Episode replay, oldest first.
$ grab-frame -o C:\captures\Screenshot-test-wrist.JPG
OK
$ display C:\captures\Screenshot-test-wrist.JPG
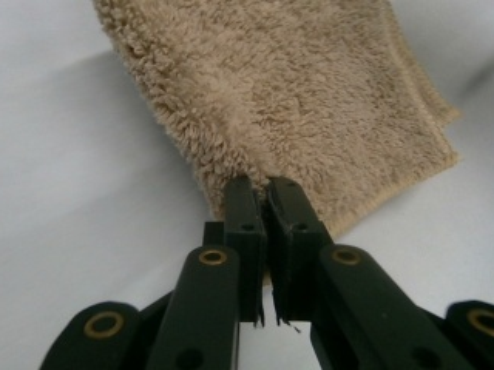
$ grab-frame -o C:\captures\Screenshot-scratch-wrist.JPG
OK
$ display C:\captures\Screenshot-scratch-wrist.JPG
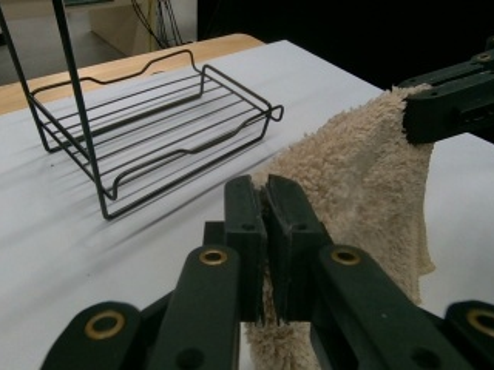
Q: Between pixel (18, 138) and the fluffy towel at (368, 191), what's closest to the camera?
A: fluffy towel at (368, 191)
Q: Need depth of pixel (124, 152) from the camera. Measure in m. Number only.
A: 0.329
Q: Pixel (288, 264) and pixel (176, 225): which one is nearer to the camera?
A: pixel (288, 264)
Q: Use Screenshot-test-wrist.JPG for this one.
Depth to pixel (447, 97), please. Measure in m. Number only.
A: 0.224
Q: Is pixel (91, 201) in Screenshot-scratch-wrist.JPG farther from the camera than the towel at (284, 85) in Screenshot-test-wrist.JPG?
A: yes
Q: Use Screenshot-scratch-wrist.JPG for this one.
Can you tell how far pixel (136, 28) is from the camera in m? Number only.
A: 1.592
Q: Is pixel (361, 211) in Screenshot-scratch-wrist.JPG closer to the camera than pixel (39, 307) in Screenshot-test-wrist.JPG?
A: no
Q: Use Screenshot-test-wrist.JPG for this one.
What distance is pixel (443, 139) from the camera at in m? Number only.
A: 0.181
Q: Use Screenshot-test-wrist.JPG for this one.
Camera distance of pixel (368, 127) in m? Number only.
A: 0.162
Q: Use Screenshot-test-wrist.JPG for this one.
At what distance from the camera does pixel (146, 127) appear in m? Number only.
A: 0.138
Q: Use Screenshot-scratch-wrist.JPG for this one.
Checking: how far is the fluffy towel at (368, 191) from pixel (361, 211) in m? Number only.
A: 0.010
